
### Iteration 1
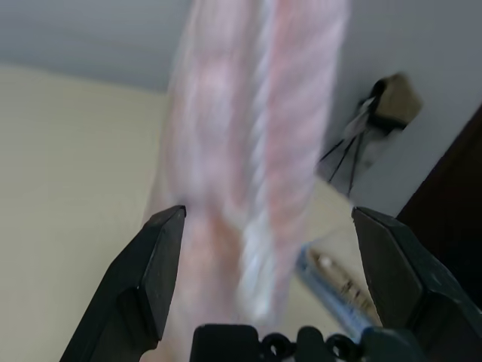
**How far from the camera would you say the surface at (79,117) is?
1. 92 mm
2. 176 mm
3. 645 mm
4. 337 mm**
3. 645 mm

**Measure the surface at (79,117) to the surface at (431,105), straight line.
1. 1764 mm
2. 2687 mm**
1. 1764 mm

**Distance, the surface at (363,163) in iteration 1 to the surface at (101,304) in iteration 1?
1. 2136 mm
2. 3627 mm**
1. 2136 mm


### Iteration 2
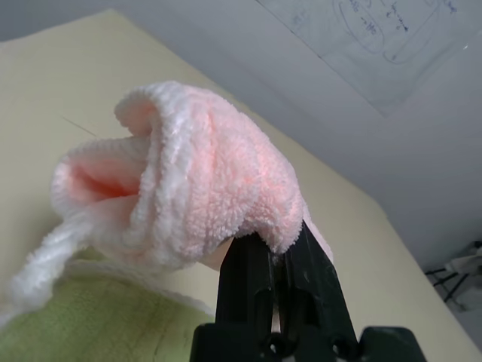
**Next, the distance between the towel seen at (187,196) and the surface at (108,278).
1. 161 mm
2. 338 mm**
1. 161 mm

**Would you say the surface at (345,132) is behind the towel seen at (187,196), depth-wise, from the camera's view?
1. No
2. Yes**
2. Yes

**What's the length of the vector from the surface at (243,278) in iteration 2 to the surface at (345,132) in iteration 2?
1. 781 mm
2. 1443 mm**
2. 1443 mm

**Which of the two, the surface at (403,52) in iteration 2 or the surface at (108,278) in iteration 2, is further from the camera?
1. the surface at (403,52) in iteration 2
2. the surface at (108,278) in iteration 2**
1. the surface at (403,52) in iteration 2

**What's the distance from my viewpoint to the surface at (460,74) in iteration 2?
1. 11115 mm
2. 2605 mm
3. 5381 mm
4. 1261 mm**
4. 1261 mm

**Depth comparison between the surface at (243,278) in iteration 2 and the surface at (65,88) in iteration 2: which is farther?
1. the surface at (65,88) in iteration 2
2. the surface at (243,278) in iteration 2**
1. the surface at (65,88) in iteration 2

